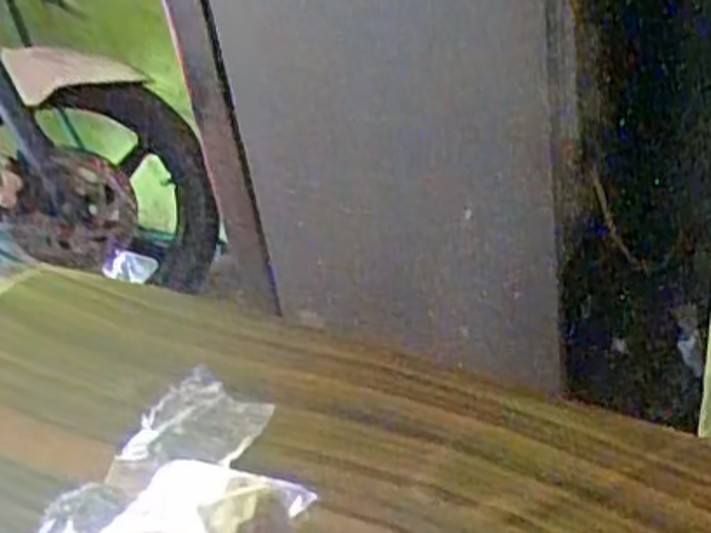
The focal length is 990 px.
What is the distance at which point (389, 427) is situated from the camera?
604mm

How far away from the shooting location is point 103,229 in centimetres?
219.2

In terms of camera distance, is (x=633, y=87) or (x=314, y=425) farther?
(x=633, y=87)

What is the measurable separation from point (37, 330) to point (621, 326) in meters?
1.118

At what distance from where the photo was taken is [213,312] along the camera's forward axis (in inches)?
28.69

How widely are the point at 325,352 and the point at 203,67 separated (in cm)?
82.1

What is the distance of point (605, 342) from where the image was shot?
1638 mm

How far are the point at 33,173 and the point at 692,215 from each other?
49.63 inches

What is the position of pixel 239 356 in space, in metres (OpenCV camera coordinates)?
(-0.075, 0.061, 0.679)

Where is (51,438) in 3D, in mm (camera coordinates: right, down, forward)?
(-182, 106, 636)

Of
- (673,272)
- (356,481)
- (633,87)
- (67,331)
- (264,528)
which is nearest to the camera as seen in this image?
(264,528)

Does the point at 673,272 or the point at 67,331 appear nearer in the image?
the point at 67,331

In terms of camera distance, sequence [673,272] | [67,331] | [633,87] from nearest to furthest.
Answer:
1. [67,331]
2. [633,87]
3. [673,272]

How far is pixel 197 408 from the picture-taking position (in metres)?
0.633

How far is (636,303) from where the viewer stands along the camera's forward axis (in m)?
1.574

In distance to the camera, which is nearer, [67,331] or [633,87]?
[67,331]

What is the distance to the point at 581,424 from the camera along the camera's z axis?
60.0cm

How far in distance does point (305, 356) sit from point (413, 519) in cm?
16.6

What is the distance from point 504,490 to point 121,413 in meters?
0.250

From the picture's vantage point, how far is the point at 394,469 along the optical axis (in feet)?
1.876

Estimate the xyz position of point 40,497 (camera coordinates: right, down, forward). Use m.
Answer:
(-0.177, 0.133, 0.593)

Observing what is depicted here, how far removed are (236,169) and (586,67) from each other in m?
0.705

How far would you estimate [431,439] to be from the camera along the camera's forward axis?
591 mm
